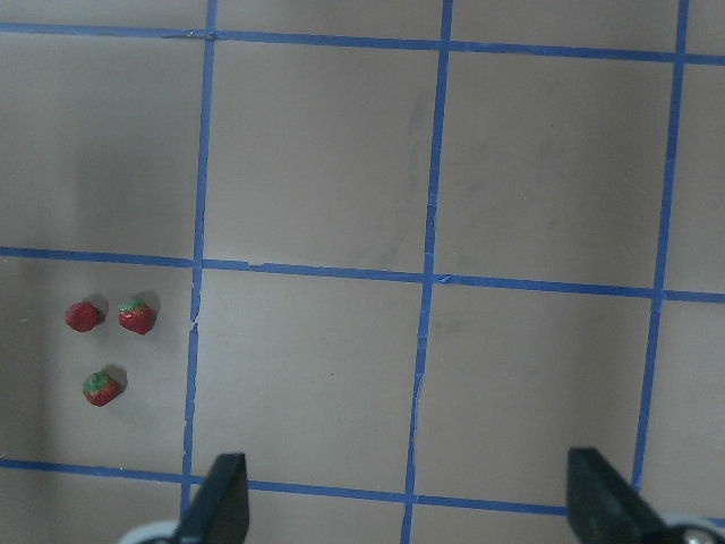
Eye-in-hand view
Find the distance between the point at 259,365 and the camera. I need it in centimeters.
Answer: ~56.3 centimeters.
How far do you reckon the point at 506,470 is from the point at 259,365 (centimeters)?
Answer: ~28.6 centimeters.
Is the gap between the camera and the point at 326,518 smaller than 85 centimeters? Return a boolean.
Answer: True
For this image, determine the depth of the point at 8,496. I need it in centimeters.
Answer: ~58.3 centimeters.
